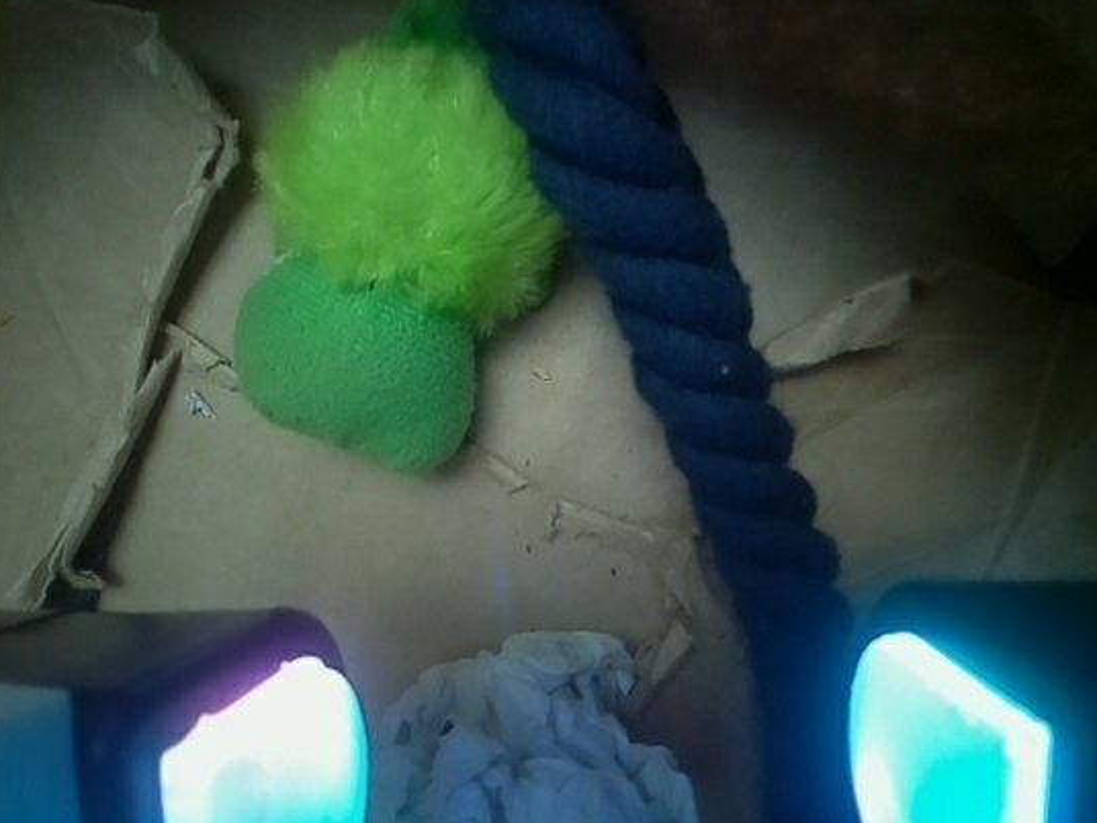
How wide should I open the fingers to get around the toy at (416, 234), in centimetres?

4.2

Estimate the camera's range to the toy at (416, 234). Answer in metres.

0.087

